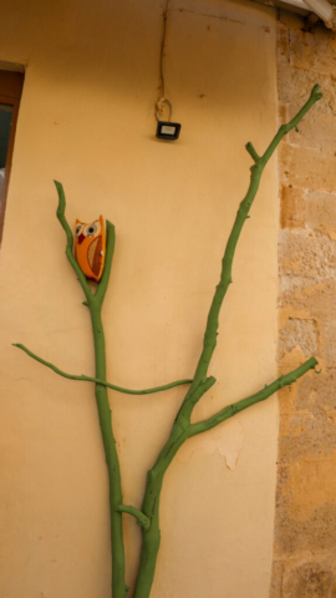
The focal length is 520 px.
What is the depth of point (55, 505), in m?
1.907
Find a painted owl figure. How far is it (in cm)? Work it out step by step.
Location: (90, 248)
Endpoints: (91, 222), (92, 279)
Size in the image = sqrt((92 - 91)^2 + (279 - 222)^2) = 57 px
Physical size: about 21.8 cm
Depth = focal length * physical size / size in the image = 520 * 21.8 / 57 = 198.9 cm
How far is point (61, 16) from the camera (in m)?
2.235
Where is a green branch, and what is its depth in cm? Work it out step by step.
Location: (233, 244)
Endpoints: (181, 416), (315, 85)
Size in the image = sqrt((315 - 181)^2 + (416 - 85)^2) = 357 px
Physical size: about 139.9 cm
Depth = focal length * physical size / size in the image = 520 * 139.9 / 357 = 203.8 cm
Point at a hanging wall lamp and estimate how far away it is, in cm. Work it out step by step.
Location: (167, 125)
Endpoints: (162, 97), (171, 140)
Size in the image = sqrt((171 - 162)^2 + (140 - 97)^2) = 44 px
Physical size: about 18.1 cm
Depth = focal length * physical size / size in the image = 520 * 18.1 / 44 = 213.9 cm
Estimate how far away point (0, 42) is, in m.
2.148
